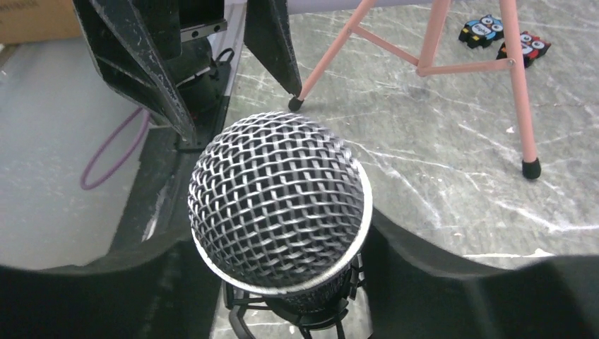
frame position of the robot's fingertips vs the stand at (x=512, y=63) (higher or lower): Lower.
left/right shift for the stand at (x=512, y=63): 23.0 centimeters right.
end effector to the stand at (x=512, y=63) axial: 21.8 centimeters.
